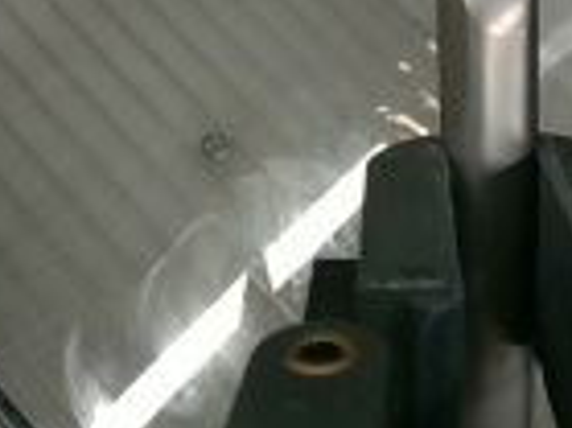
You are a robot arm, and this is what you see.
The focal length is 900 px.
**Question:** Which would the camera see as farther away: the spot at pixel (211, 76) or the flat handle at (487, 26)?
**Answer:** Looks like the spot at pixel (211, 76).

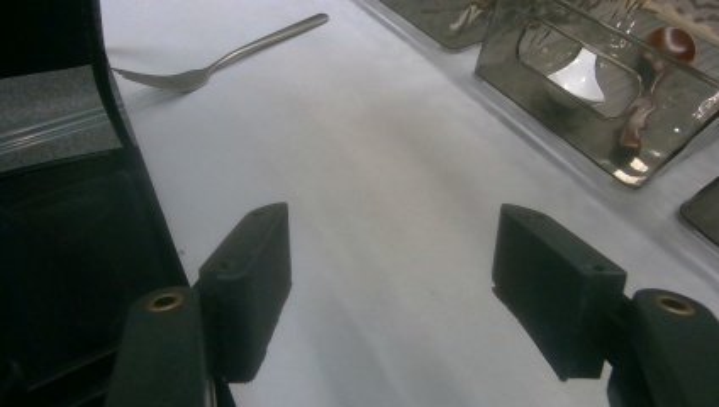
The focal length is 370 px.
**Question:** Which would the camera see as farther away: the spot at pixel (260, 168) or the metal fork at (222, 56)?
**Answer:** Looks like the metal fork at (222, 56).

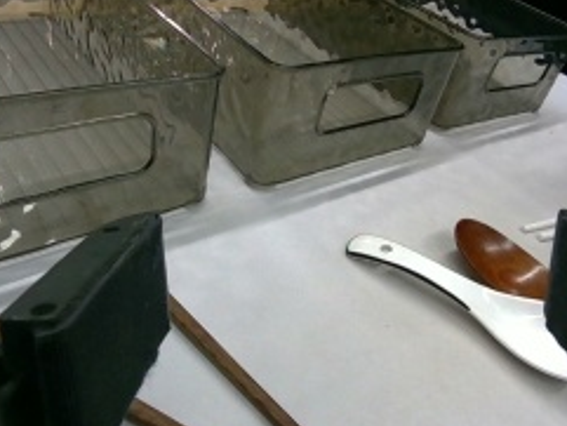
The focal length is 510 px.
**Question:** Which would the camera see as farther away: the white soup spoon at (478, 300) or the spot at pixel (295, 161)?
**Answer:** Looks like the spot at pixel (295, 161).

